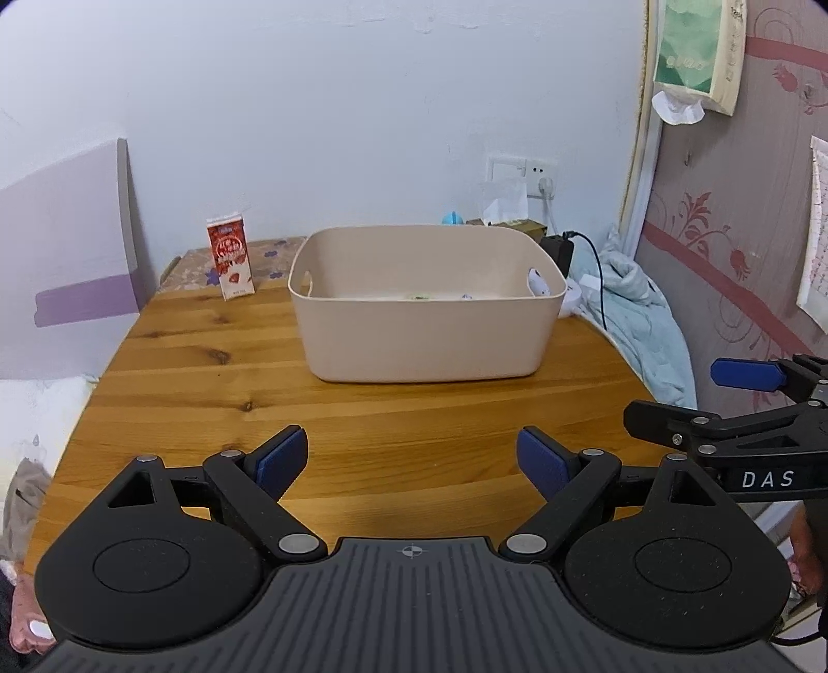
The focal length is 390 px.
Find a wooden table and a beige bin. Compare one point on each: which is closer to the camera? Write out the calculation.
Wooden table: pixel (207, 394), depth ≈ 40.8 cm
Beige bin: pixel (427, 311), depth ≈ 35.9 cm
Comparison: 35.9 < 40.8
Closer to the camera: beige bin
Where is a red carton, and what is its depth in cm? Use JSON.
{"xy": [231, 264], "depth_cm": 55.1}
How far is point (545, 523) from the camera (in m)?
0.066
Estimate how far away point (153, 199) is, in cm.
67.1
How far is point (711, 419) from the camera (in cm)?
12.0
